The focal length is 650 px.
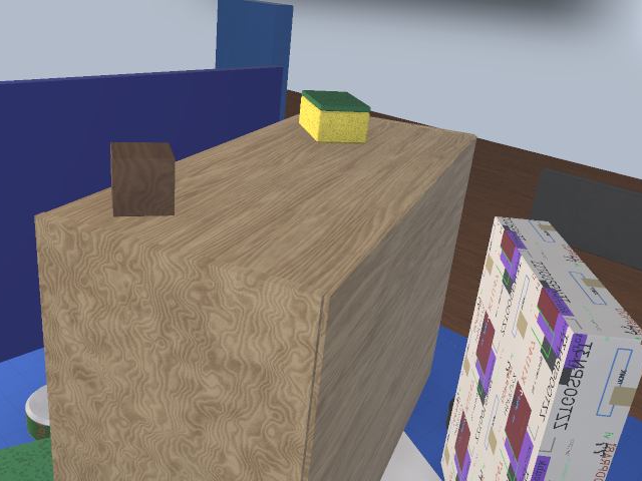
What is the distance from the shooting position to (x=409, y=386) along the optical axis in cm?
77.1

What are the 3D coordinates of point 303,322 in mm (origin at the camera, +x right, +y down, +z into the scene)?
(-10, 48, 380)

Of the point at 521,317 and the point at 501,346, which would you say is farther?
the point at 501,346

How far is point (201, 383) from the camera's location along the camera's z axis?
427 mm

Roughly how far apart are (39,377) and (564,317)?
660mm

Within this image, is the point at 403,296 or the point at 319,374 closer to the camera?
the point at 319,374

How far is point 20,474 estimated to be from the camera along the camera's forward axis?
0.633 meters

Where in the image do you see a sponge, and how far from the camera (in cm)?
[334,116], 69.1 cm

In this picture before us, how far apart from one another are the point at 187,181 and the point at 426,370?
1.609 ft

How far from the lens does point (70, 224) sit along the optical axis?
0.428m

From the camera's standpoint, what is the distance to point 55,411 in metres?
0.495

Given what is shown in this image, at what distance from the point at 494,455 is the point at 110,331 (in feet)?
1.144

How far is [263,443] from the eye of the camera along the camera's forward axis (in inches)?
16.66

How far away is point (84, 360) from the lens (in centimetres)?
46.3

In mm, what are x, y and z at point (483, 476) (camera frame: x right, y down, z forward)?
(147, 216, 604)

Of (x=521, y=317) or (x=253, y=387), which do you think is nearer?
(x=253, y=387)

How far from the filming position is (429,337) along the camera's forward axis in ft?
2.746

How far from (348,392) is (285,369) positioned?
95 millimetres

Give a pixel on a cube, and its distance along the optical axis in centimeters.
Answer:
[142, 178], 44.5 centimeters

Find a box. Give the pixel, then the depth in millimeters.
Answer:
[542,366], 490 millimeters
